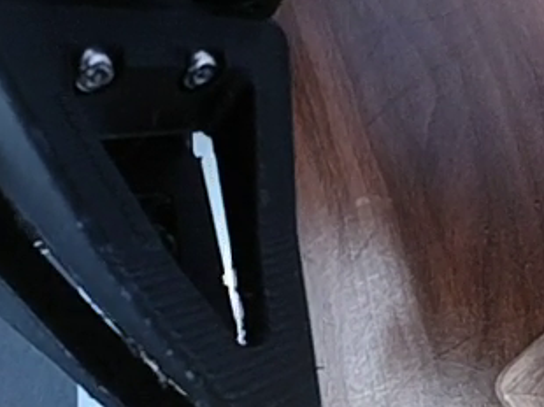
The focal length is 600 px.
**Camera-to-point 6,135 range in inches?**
~3.1 in.

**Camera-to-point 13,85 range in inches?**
~3.0 in.

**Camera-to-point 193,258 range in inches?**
~4.9 in.

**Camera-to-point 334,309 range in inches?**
~10.0 in.

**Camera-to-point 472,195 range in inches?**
~9.5 in.

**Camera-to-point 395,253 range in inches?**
~9.8 in.

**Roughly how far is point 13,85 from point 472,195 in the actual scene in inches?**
~8.0 in.

